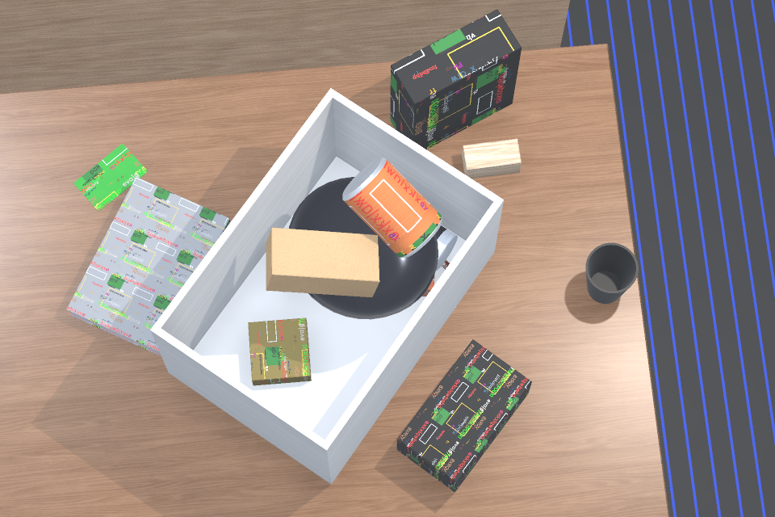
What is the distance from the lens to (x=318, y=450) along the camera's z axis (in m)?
2.438

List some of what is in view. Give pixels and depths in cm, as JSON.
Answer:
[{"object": "book", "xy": [144, 262], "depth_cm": 266.9}, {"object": "card", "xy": [110, 177], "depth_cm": 273.0}]

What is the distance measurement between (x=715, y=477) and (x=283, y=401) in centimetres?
114.8

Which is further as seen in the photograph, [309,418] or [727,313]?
[727,313]

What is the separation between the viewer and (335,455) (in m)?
2.488

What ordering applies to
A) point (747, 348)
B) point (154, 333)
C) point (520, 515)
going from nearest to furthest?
1. point (154, 333)
2. point (520, 515)
3. point (747, 348)

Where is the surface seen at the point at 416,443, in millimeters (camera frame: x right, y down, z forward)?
(36, 234, 2556)

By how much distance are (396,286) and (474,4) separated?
0.769 meters

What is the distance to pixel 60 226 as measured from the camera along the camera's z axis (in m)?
2.711

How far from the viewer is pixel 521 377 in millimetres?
2582

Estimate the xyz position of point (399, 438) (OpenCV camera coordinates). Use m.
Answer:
(0.015, 0.227, 2.558)

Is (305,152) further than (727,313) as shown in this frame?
No

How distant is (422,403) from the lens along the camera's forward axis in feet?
8.666

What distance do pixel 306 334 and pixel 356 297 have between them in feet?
0.315

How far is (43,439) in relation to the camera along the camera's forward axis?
2627 mm

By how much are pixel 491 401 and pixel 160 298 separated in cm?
45.6

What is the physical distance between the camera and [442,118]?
2.660 metres

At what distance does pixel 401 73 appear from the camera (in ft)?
8.409
